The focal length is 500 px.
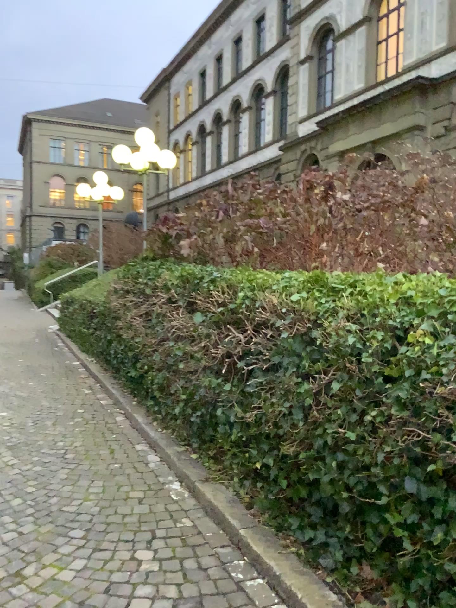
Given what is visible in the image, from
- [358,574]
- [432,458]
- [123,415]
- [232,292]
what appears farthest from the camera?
[123,415]

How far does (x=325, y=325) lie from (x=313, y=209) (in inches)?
93.4

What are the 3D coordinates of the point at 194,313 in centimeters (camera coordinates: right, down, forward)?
(-25, 12, 383)

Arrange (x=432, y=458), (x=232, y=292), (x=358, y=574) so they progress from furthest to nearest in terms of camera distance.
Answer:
(x=232, y=292), (x=358, y=574), (x=432, y=458)

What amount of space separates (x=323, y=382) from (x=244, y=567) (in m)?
0.98

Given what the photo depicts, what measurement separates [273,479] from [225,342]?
37.9 inches

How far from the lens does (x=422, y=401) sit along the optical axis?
6.27ft

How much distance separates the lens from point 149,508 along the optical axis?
10.2 ft

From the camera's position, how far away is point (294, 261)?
432 centimetres

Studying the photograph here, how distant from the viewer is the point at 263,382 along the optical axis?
2.99 m

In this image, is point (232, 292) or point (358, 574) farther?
point (232, 292)

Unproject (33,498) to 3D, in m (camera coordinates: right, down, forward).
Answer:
(-1.24, 1.29, 3.22)

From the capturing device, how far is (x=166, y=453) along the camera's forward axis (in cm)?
395

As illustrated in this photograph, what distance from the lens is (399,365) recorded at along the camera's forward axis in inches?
80.4

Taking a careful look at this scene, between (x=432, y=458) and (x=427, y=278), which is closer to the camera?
(x=432, y=458)

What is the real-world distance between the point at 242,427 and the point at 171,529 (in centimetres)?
73

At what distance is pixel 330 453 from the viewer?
235 cm

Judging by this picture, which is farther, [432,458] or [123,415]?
[123,415]

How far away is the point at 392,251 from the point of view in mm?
4137

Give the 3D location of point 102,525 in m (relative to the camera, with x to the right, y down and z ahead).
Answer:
(-0.72, 1.31, 2.90)

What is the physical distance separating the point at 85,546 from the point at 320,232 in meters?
3.05

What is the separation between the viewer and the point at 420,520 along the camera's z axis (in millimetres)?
1973

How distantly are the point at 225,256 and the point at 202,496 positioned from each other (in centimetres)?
241
